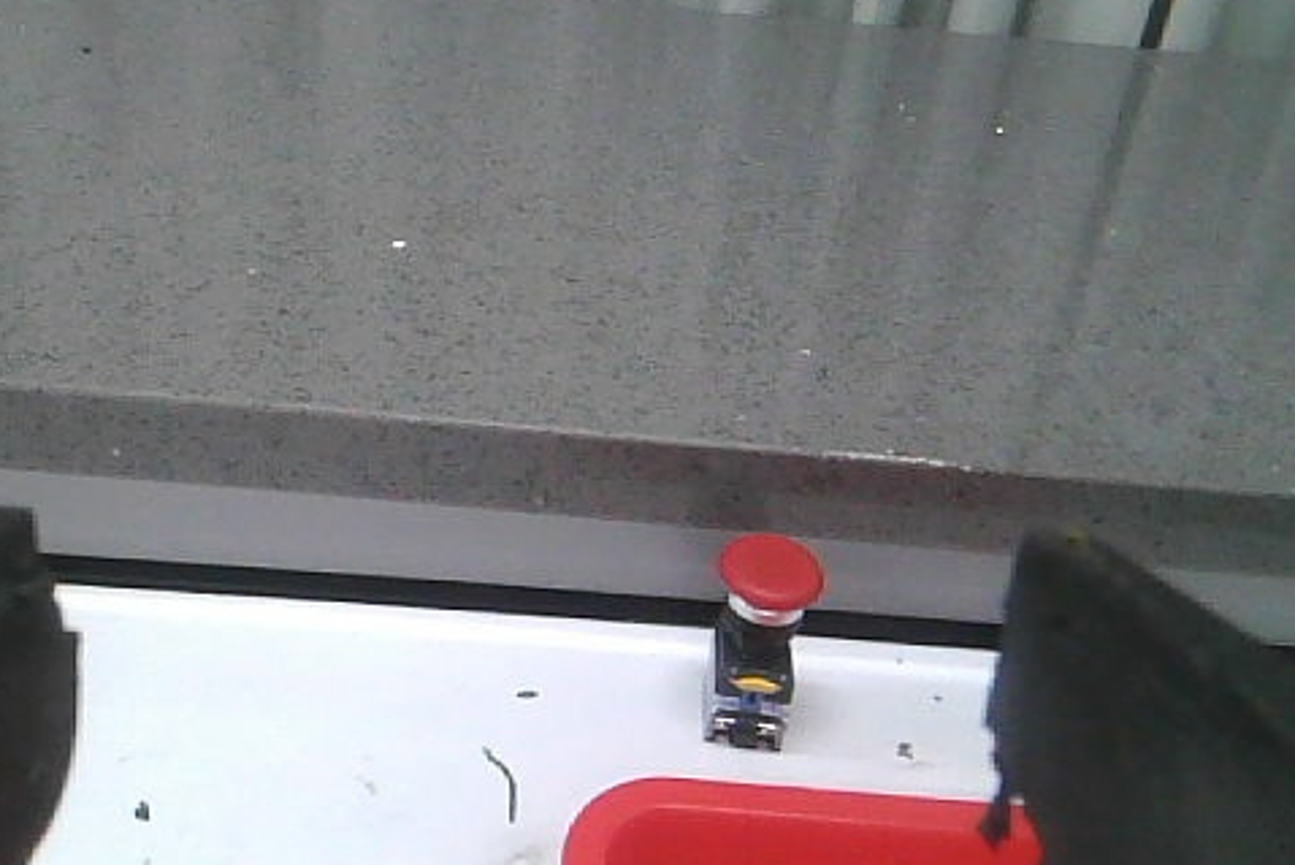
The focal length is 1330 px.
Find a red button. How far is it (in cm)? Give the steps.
Position in the image: (773, 573)
Edge pixels: (722, 573), (822, 573)
Size in the image = 822 − 722 = 100 px
Physical size ≈ 3.7 cm
Depth = focal length × physical size ÷ size in the image = 1330 × 3.7 ÷ 100 = 49.2 cm
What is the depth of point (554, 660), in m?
0.54
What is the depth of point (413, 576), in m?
0.57
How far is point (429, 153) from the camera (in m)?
0.76
